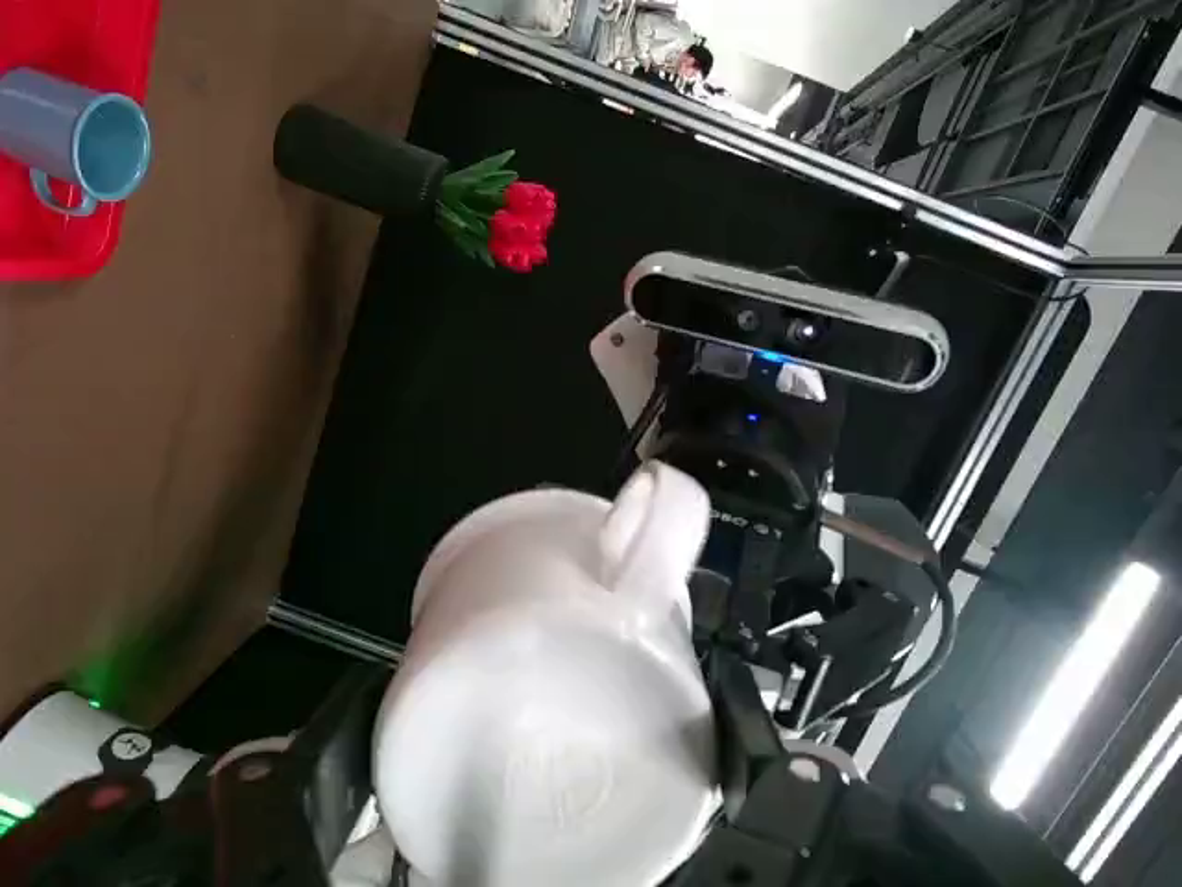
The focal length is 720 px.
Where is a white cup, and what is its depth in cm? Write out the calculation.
Pixel: (543, 734)
Edges: (393, 683), (701, 673)
Size in pixels = √((701 - 393)² + (683 - 673)²) = 308 px
True size ≈ 5.5 cm
Depth = focal length · true size / size in pixels = 720 · 5.5 / 308 = 12.9 cm
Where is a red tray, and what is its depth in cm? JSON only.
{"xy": [84, 41], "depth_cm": 54.1}
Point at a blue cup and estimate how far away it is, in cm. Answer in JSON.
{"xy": [84, 137], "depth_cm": 54.1}
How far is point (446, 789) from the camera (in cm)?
12.9
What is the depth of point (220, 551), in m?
1.116
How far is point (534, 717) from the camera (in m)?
0.127
